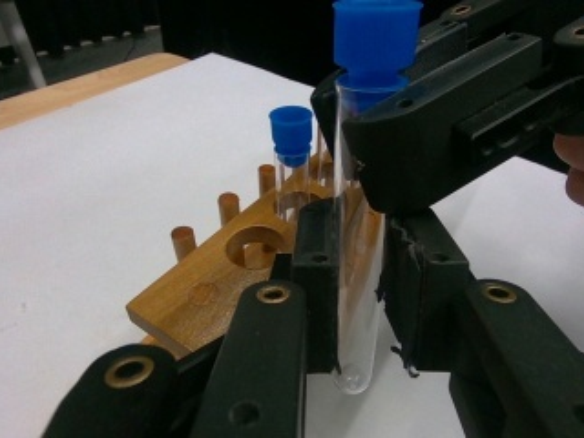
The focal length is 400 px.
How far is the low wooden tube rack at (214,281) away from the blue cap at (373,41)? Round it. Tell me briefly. Approximately 0.10 metres.
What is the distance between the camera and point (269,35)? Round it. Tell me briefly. 1.14 metres, roughly.
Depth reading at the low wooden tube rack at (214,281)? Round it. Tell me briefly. Depth: 0.14 metres.
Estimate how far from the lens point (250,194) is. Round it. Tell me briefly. Approximately 0.31 metres.
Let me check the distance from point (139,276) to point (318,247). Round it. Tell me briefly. Straight line: 0.20 metres.
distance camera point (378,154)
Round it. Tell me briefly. I'd estimate 0.07 metres.
